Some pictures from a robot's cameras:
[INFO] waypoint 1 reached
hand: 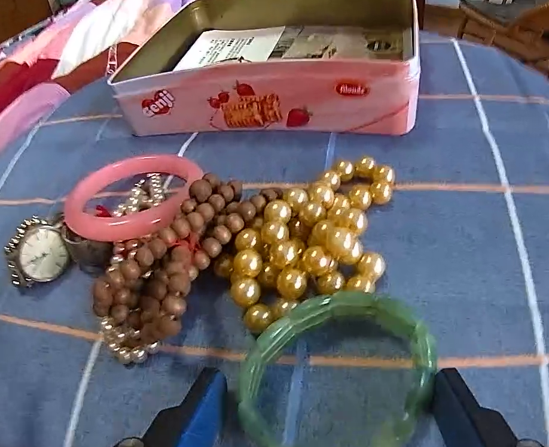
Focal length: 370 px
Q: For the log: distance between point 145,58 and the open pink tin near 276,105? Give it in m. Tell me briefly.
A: Roughly 0.130 metres.
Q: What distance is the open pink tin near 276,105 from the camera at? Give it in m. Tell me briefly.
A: Around 0.206 metres.
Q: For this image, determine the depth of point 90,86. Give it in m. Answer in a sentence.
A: The depth is 0.322 metres.
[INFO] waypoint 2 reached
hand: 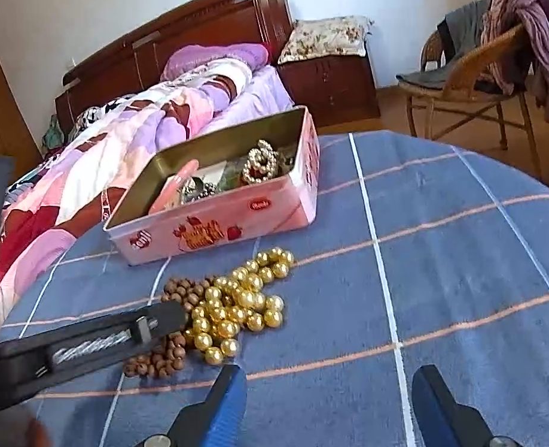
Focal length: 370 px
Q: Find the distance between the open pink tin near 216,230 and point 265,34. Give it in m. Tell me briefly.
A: 2.101 metres or so.
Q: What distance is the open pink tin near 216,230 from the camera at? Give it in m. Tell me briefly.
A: Estimated at 0.308 metres.
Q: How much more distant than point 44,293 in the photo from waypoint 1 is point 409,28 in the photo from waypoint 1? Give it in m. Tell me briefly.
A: 0.093 metres more distance.
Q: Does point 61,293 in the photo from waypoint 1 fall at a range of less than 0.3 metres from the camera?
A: Yes.
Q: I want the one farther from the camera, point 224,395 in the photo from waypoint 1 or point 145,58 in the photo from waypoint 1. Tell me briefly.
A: Farther: point 145,58 in the photo from waypoint 1
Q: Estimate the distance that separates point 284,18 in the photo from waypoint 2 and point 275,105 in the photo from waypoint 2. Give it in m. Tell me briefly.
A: Looks like 0.646 metres.
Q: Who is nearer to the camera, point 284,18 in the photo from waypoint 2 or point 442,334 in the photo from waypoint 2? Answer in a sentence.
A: It looks like point 442,334 in the photo from waypoint 2 is nearer.
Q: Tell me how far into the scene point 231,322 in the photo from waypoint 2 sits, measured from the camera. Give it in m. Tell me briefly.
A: About 0.213 metres.
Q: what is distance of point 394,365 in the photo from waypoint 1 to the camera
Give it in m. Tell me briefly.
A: Estimated at 0.116 metres.
